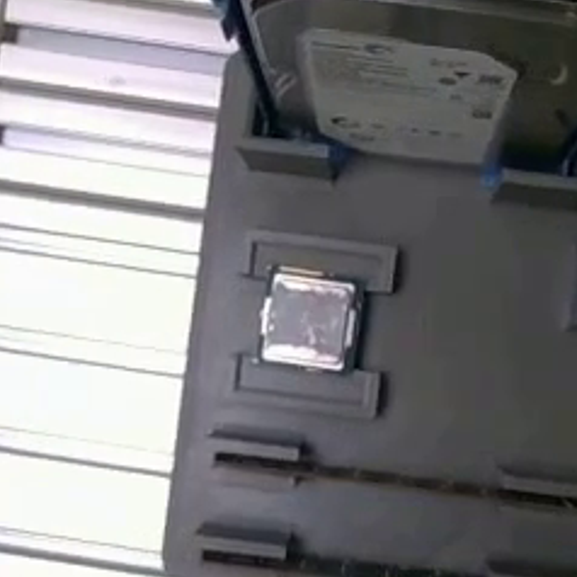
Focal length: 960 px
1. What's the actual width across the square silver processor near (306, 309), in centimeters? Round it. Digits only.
3
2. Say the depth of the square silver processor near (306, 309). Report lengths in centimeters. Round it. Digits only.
35
